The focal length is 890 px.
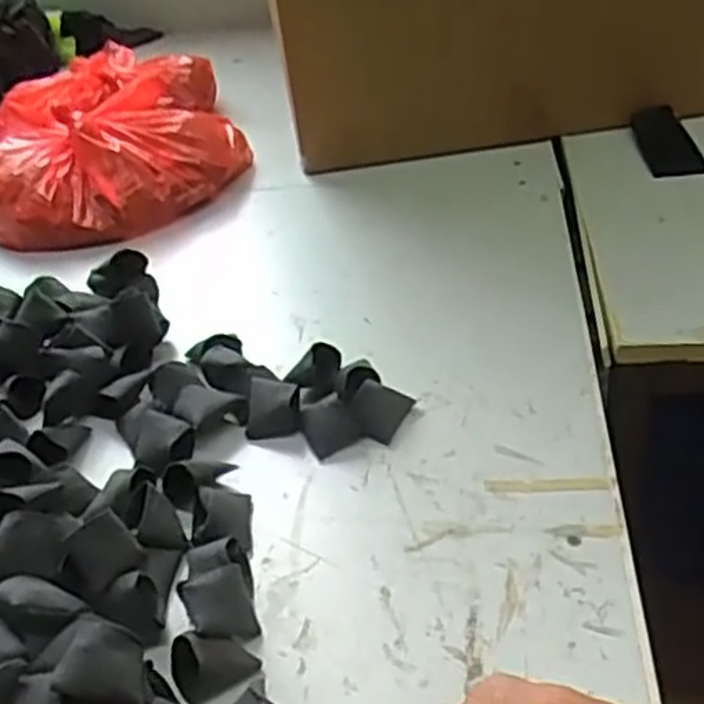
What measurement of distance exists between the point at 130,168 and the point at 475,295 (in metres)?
0.381

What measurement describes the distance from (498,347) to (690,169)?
0.337 m

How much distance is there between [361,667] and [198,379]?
0.268 metres

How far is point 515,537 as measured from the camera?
1.740 ft

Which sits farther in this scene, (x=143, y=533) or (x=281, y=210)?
(x=281, y=210)

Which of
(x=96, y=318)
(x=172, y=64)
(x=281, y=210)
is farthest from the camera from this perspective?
(x=172, y=64)

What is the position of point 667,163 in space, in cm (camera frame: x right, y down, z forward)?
(32.6, -19.4, 90.9)

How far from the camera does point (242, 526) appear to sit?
0.560 meters

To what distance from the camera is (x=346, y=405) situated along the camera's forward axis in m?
0.613

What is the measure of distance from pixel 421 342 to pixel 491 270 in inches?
5.97

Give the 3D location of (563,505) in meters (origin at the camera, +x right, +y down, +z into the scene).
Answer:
(0.131, 0.095, 0.547)

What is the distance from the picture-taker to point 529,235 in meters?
0.839

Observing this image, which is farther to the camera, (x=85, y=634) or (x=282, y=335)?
(x=282, y=335)

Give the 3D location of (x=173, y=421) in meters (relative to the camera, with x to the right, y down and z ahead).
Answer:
(-0.123, 0.048, 0.617)

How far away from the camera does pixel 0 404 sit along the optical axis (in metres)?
0.648

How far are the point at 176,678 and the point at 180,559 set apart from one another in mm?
84

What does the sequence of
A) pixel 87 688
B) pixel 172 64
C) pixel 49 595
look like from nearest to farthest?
pixel 87 688
pixel 49 595
pixel 172 64

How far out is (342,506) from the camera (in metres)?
0.568

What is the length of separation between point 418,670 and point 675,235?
1.537ft

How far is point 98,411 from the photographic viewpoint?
65.7 centimetres

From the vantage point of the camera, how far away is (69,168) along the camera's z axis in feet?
2.971

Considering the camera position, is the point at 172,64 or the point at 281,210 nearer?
the point at 281,210

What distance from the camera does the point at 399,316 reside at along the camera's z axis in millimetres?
723
